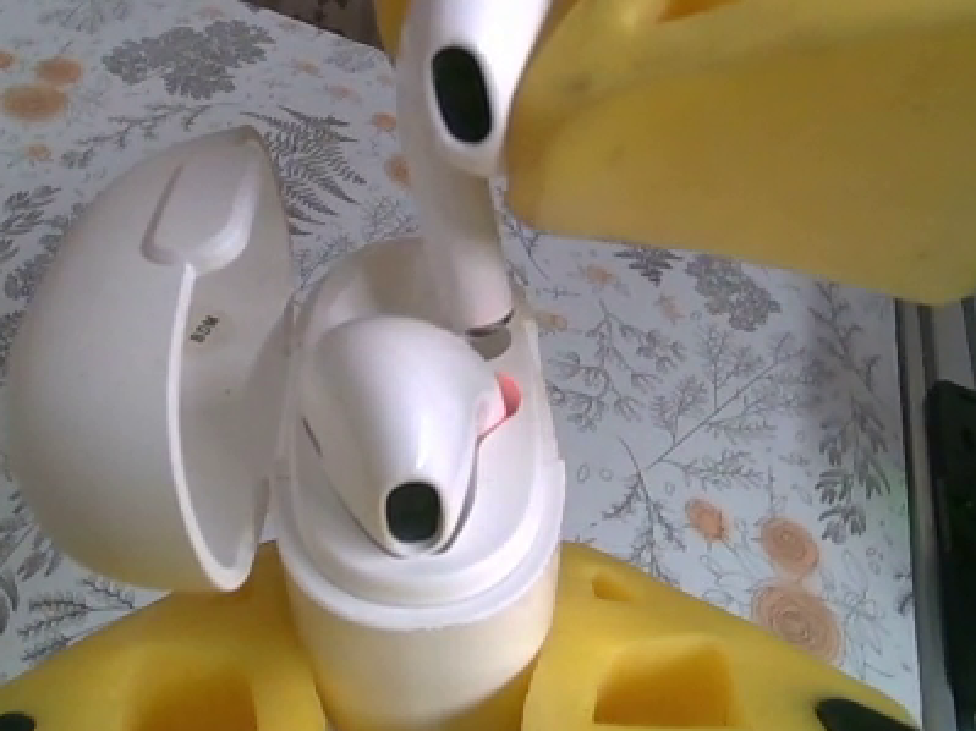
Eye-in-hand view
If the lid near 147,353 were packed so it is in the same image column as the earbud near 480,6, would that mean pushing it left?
no
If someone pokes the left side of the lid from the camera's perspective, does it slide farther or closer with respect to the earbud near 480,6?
closer
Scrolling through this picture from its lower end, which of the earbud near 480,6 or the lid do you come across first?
the lid
